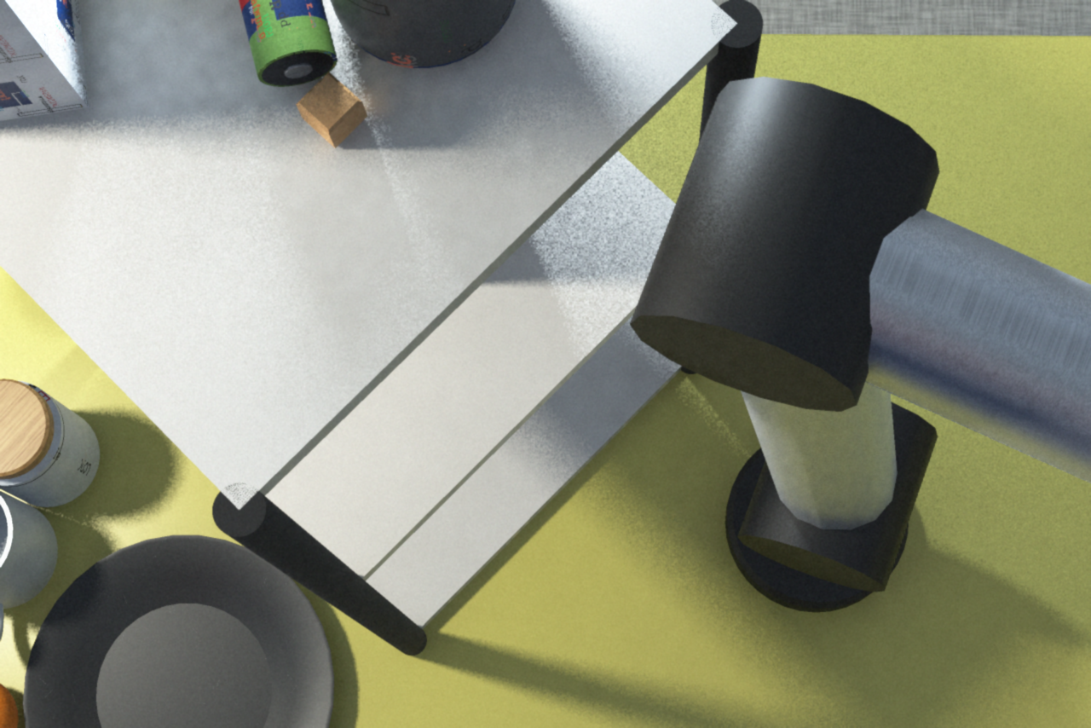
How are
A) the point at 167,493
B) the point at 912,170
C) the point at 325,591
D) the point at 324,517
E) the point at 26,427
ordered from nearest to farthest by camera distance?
the point at 912,170
the point at 325,591
the point at 324,517
the point at 26,427
the point at 167,493

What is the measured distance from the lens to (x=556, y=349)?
3.526ft

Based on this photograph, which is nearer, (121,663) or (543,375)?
(543,375)

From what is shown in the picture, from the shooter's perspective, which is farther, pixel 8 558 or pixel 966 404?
pixel 8 558

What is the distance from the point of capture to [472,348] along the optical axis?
1.077 meters

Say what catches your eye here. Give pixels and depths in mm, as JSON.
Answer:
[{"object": "block", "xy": [331, 110], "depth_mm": 772}]

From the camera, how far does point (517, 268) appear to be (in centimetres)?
108.6

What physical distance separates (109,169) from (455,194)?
0.143 metres

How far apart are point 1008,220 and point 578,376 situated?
335 millimetres

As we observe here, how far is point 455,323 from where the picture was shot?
42.54 inches

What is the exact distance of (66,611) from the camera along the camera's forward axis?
1352 mm

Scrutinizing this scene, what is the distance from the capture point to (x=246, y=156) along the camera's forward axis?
2.590 ft

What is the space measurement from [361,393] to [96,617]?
2.157 feet

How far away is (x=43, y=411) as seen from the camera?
1.278 metres

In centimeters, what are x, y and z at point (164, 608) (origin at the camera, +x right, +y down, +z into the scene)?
(-27.0, 17.3, 136.4)

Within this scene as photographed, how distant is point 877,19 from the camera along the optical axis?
7.541 feet

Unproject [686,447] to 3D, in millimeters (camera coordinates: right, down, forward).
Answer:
(101, 59, 1378)

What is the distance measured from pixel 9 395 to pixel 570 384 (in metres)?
0.386
